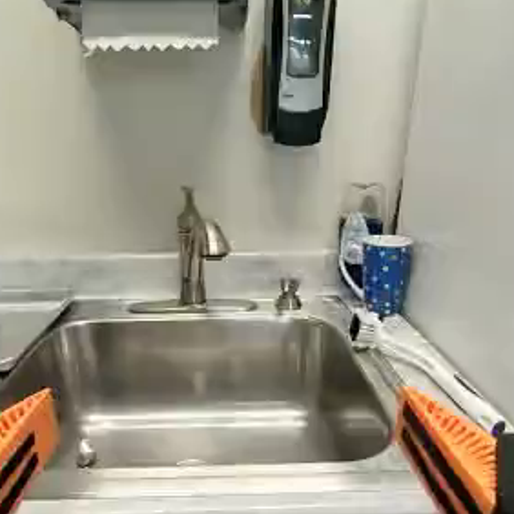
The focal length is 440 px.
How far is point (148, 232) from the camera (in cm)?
93.9
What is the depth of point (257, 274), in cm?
94.8
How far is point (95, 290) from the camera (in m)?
0.95
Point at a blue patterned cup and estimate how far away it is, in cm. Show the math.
Location: (385, 252)
Opposite edges: (388, 236), (388, 314)
Span in the image = 314 - 236 = 78 px
Real span ~ 14.6 cm
Distance = focal length * real span / span in the image = 440 * 14.6 / 78 = 82.4 cm
